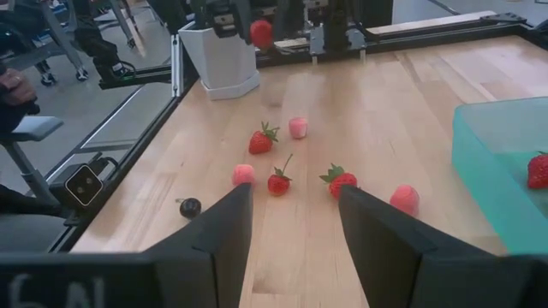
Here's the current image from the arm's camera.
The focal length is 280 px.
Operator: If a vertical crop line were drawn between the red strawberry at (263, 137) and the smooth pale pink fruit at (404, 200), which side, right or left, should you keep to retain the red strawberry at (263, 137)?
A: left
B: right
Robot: A
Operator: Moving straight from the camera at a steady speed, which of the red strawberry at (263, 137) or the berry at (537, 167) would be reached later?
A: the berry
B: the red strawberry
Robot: B
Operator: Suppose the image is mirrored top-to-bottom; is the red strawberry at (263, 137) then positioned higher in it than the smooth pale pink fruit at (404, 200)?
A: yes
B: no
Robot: B
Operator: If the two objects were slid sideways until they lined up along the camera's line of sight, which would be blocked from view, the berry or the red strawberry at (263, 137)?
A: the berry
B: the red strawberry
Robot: B
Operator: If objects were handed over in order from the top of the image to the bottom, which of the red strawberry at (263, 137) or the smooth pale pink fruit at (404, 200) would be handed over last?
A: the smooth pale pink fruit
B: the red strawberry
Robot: A
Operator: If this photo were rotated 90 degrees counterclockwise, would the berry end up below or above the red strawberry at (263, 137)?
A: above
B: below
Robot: A
